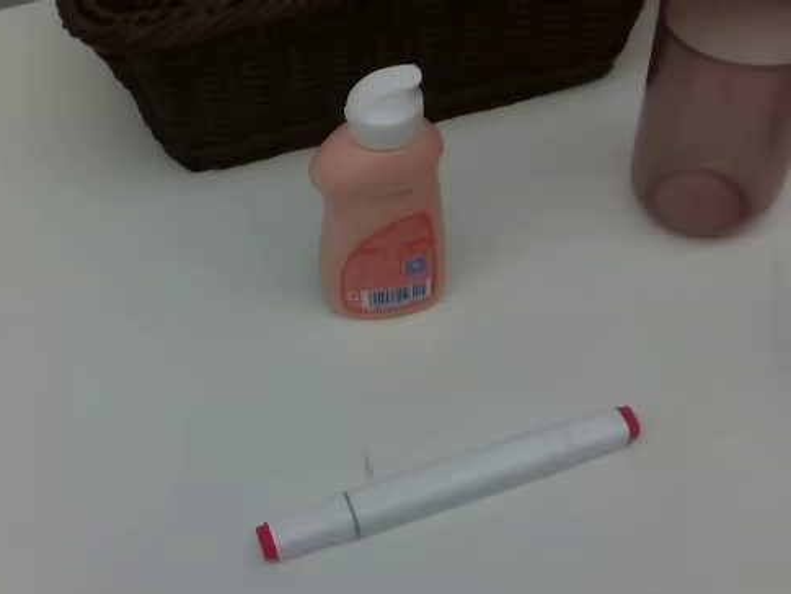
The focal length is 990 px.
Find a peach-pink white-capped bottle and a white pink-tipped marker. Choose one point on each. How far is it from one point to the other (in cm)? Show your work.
Peach-pink white-capped bottle: pixel (382, 214), depth ≈ 39.6 cm
White pink-tipped marker: pixel (449, 480), depth ≈ 38.5 cm
Offset in the image plane ≈ 10.8 cm
Depth offset = 39.6 - 38.5 = 1.1 cm
Distance = √(offset in the image plane² + depth offset²) = √(10.8² + 1.1²) = 10.9 cm
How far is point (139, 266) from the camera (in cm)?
47.7
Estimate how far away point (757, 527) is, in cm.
37.5
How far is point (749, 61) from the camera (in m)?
0.366
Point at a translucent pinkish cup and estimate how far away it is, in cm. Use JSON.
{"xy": [708, 132], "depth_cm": 40.6}
